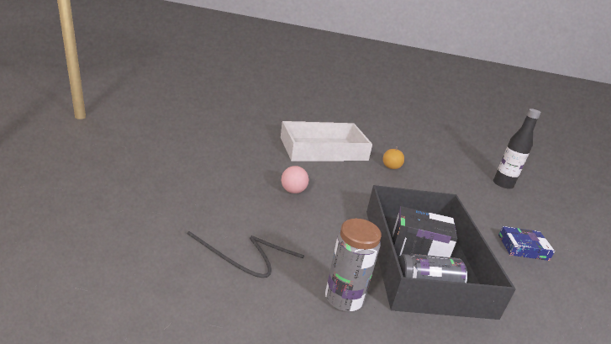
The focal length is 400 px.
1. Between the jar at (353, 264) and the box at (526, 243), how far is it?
I'd say 486 mm.
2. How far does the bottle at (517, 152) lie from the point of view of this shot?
About 1113 mm from the camera.
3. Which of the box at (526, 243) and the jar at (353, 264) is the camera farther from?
I'd go with the box.
